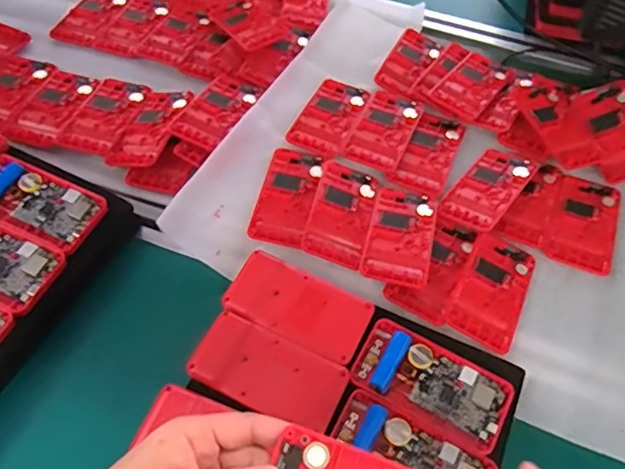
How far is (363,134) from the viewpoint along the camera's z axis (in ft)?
1.953

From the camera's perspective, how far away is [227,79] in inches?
24.72

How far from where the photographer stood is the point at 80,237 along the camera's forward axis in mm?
470

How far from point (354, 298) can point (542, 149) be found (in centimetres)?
29.2

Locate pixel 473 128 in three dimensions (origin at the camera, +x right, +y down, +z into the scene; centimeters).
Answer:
(18.6, -12.2, 61.8)

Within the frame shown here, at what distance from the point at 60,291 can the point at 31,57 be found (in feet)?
1.158

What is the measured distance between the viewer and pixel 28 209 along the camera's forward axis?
47.9cm

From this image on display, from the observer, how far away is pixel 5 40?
2.151 ft

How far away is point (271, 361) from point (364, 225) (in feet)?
0.548

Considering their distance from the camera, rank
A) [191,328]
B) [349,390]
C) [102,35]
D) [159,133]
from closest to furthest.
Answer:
1. [349,390]
2. [191,328]
3. [159,133]
4. [102,35]

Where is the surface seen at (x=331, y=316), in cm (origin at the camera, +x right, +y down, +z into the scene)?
(1.6, 7.0, 45.7)

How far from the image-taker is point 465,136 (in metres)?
0.612

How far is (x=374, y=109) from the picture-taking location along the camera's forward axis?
2.034 feet

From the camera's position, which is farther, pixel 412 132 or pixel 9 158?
pixel 412 132

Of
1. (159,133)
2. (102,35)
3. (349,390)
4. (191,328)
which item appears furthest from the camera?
(102,35)

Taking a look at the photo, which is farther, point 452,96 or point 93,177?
point 452,96

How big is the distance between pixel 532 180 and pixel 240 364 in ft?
1.197

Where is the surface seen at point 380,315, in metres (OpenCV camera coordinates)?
(0.058, 0.069, 0.461)

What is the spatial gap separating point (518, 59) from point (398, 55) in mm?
170

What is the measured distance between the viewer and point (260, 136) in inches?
22.95

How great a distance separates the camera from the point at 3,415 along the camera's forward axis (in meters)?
0.428

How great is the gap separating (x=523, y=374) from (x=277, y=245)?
0.242m
